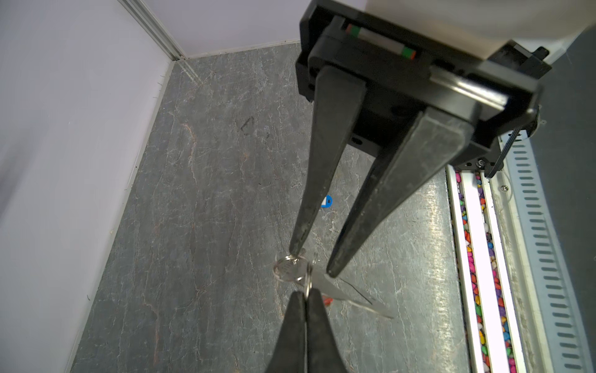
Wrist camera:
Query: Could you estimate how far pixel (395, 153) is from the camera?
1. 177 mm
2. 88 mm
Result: 2
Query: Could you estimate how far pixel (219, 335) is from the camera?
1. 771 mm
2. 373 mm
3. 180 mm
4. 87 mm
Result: 2
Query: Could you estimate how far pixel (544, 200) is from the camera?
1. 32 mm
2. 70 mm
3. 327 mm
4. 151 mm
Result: 3
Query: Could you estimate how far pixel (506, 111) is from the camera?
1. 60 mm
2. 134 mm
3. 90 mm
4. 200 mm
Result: 3
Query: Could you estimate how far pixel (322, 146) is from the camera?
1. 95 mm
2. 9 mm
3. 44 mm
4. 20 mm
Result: 1
